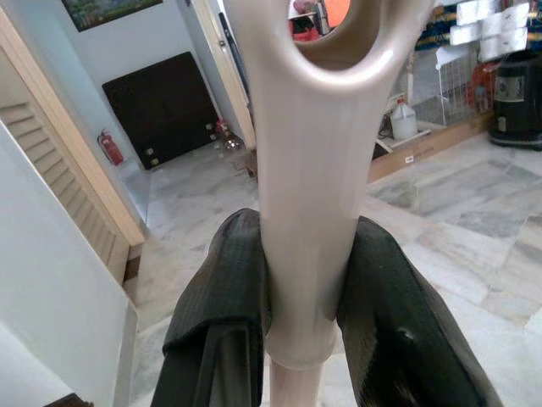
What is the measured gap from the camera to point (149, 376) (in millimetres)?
1154

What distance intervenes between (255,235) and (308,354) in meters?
0.041

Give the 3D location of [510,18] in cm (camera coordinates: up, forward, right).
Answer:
(81.0, 151.3, 103.9)

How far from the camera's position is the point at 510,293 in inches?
38.49

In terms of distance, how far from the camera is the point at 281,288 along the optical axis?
7.7 centimetres

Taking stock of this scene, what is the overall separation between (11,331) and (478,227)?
1439 millimetres

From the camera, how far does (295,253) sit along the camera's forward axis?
7.1cm

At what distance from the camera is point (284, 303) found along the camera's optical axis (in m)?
0.080

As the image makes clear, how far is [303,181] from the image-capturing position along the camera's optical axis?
2.44 inches

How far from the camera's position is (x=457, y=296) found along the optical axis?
3.367ft

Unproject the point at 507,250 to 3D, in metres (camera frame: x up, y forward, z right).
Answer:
(-0.156, 1.109, 0.756)

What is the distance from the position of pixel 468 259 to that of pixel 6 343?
1318 millimetres

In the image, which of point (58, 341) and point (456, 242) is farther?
point (456, 242)

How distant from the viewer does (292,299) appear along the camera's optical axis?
0.079m

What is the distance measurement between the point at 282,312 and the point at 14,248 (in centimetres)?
106.5

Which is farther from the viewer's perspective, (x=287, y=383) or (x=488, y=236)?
(x=488, y=236)

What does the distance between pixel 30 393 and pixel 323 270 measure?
110.0 cm

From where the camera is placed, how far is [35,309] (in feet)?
2.874

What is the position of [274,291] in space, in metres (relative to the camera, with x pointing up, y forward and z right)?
(-0.020, 0.079, 0.000)

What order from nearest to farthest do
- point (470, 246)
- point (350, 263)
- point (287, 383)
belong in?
point (350, 263) < point (287, 383) < point (470, 246)

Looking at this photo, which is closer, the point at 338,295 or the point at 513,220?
the point at 338,295

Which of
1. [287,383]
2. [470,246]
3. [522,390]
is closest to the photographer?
[287,383]

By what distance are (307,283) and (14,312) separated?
0.996m
